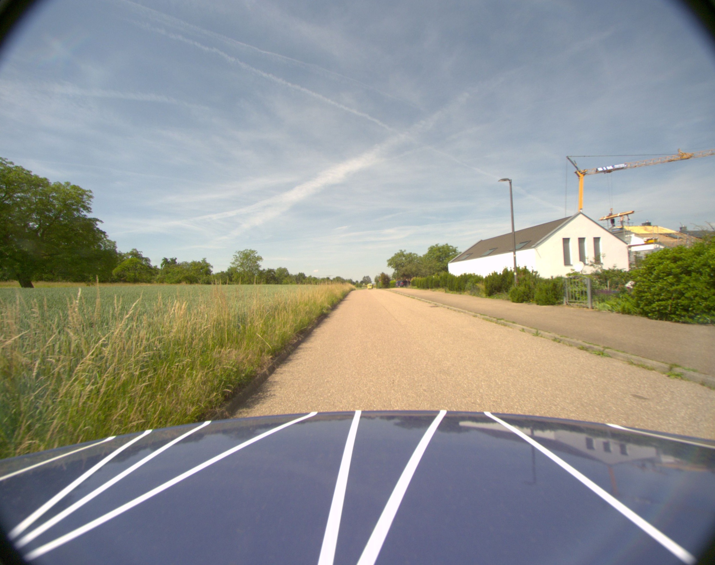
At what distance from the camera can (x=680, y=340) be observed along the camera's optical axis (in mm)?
5221

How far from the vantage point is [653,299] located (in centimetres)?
645

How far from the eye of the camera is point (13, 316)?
6.18m

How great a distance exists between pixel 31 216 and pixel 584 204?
72.4 m

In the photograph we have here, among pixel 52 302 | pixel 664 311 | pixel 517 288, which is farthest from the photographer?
pixel 517 288

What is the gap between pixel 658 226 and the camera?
3513cm

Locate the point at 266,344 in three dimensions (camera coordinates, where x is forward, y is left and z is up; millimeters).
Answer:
(4980, 1840, -1177)

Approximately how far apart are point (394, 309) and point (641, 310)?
9.60 m

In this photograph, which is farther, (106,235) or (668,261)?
(106,235)

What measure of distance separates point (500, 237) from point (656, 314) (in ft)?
83.9

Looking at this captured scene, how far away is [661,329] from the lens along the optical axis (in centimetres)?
619

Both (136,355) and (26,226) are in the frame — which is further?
(26,226)

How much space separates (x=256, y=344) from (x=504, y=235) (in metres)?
31.6

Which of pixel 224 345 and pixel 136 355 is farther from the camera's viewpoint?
pixel 224 345

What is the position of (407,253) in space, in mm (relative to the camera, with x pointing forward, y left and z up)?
(52707, -10073, 6649)

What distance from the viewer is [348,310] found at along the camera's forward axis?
14510mm

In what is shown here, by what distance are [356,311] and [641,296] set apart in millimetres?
10676

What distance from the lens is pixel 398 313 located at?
506 inches

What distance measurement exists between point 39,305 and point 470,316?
14642 millimetres

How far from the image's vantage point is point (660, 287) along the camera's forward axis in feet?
20.8

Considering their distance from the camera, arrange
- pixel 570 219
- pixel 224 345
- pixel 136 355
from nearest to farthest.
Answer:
pixel 136 355, pixel 224 345, pixel 570 219

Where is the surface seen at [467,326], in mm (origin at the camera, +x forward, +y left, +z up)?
(8631, -3753, -1416)

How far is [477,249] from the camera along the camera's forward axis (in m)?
31.0
